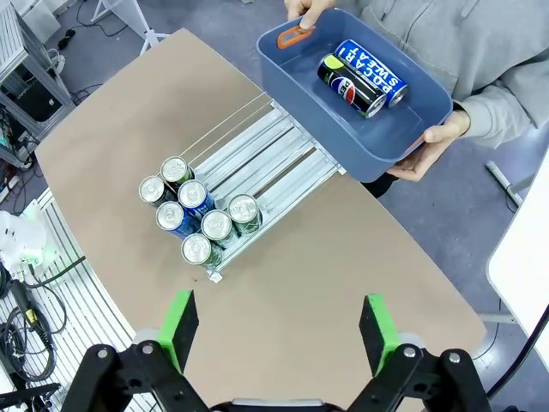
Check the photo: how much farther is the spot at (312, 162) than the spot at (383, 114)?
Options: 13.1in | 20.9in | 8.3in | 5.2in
8.3in
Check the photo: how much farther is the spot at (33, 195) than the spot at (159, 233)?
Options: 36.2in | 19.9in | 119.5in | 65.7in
36.2in
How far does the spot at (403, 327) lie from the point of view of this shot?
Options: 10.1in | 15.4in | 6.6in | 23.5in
23.5in
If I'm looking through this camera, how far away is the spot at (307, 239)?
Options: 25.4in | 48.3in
25.4in
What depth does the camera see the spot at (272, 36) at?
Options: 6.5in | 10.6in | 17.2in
17.2in
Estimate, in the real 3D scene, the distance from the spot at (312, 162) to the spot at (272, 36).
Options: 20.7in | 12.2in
12.2in
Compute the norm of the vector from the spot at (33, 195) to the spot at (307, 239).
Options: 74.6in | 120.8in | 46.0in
74.6in
